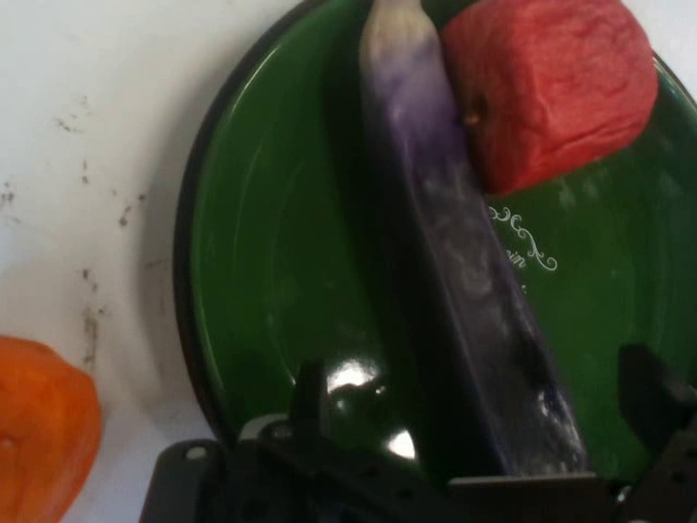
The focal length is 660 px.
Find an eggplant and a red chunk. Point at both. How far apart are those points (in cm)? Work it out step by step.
Eggplant: pixel (468, 274), depth ≈ 21.7 cm
Red chunk: pixel (550, 88), depth ≈ 20.8 cm
Difference across the image ≈ 6.3 cm
Depth difference = 21.7 - 20.8 = 0.9 cm
Distance = √(difference across the image² + depth difference²) = √(6.3² + 0.9²) = 6.4 cm
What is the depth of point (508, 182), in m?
0.221
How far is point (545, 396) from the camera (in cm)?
21.6
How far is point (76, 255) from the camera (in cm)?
21.2
